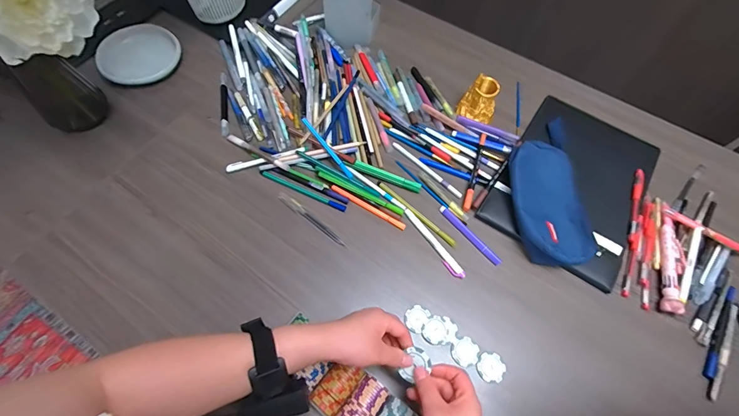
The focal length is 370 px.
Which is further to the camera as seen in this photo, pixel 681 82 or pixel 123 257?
pixel 681 82

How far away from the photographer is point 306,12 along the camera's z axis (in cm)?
85.7

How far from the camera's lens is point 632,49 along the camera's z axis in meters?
1.46

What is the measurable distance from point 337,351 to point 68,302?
0.42 metres

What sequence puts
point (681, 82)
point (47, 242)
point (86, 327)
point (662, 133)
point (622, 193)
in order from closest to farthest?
1. point (86, 327)
2. point (47, 242)
3. point (622, 193)
4. point (662, 133)
5. point (681, 82)

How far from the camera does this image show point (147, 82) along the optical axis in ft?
2.36

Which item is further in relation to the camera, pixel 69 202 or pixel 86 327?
pixel 69 202

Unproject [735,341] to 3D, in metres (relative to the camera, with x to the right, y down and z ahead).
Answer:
(0.535, 0.195, 0.535)

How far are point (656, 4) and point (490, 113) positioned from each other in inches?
46.70

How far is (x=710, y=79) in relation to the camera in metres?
1.36

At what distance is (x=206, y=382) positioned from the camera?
328mm

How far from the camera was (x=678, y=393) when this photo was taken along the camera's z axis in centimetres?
50.2

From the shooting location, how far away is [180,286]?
55.0 centimetres

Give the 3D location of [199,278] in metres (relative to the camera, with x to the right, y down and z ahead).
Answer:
(-0.258, 0.107, 0.555)

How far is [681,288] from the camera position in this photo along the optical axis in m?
0.56

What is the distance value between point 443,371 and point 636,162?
1.784 ft

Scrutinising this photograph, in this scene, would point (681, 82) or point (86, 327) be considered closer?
point (86, 327)

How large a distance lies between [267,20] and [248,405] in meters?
0.76

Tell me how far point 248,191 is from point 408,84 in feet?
1.24

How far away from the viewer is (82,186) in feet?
2.07

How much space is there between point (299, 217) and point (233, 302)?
16.2 cm

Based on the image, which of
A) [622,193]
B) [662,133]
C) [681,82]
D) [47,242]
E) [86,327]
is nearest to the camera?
[86,327]

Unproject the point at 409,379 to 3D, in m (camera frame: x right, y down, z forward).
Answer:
(0.047, 0.198, 0.424)
